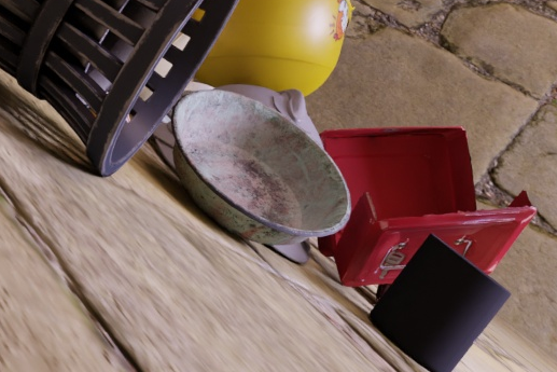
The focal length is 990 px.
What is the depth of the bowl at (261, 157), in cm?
76.9
